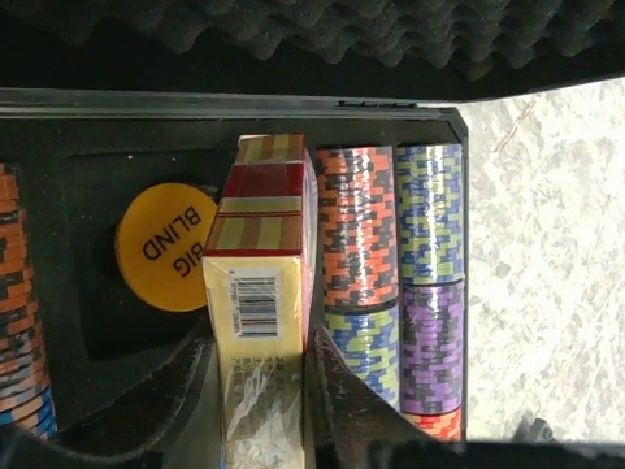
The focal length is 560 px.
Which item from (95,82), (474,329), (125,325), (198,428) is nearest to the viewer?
(198,428)

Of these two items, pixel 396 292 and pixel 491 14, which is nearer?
pixel 491 14

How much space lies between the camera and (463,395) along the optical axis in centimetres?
31.6

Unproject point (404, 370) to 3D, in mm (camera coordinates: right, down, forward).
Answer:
(47, 69, 283)

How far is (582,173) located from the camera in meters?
0.514

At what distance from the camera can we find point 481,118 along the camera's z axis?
402 mm

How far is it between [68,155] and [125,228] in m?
0.034

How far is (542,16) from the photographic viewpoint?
0.213 m

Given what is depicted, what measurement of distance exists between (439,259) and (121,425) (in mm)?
216

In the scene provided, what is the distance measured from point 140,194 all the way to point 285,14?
3.09 inches

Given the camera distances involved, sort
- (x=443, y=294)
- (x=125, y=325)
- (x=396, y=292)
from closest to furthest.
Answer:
(x=125, y=325) → (x=396, y=292) → (x=443, y=294)

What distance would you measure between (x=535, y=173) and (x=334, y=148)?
0.930 ft

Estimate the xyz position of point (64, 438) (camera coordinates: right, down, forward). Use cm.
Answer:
(-3.2, 2.7, 7.1)

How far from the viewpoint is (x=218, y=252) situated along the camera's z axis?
0.112 m

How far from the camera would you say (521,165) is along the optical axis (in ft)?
1.451

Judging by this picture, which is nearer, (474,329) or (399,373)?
(399,373)

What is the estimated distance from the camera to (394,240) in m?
0.248

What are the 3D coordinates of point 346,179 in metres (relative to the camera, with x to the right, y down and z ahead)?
(0.014, -0.022, 0.233)

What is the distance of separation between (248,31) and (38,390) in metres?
0.126

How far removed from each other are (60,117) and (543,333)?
0.444 meters

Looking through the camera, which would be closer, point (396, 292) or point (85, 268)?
point (85, 268)

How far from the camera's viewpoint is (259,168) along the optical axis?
15.5cm

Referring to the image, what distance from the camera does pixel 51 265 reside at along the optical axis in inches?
6.64
